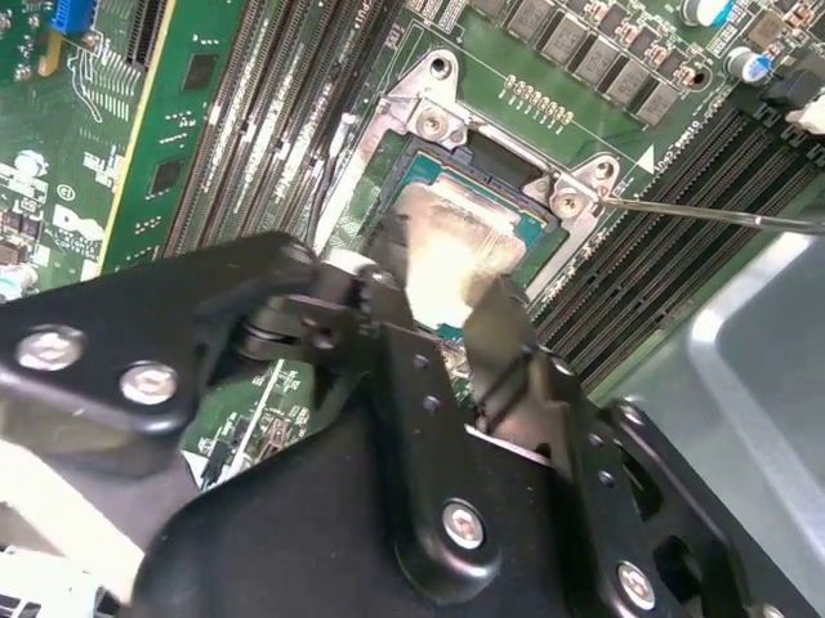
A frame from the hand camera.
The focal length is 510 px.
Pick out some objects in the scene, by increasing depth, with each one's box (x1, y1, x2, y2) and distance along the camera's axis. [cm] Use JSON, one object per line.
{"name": "black memory slot", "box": [126, 0, 166, 71], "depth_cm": 12.6}
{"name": "silver capacitor", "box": [724, 46, 772, 85], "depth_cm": 12.7}
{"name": "metal CPU socket bracket", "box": [316, 49, 620, 299], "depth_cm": 13.6}
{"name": "green circuit board", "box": [0, 0, 242, 288], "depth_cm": 14.8}
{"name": "silver capacitor", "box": [14, 149, 48, 178], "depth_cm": 15.0}
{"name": "gray metal panel", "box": [614, 234, 825, 615], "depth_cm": 15.5}
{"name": "green circuit board", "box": [183, 362, 313, 474], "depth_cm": 21.2}

